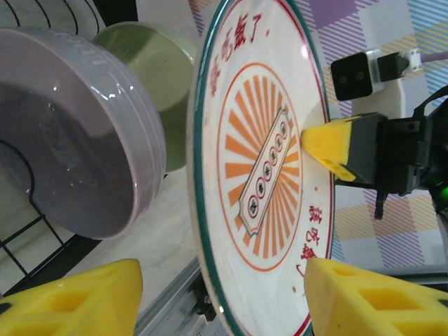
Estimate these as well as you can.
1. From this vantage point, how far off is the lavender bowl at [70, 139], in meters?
0.235 meters
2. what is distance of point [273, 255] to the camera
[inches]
6.6 inches
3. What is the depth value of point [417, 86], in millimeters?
594 millimeters
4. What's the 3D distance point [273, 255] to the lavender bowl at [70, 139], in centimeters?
19.1 centimeters
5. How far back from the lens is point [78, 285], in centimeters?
7.1 centimeters
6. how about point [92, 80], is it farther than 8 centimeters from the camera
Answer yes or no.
yes
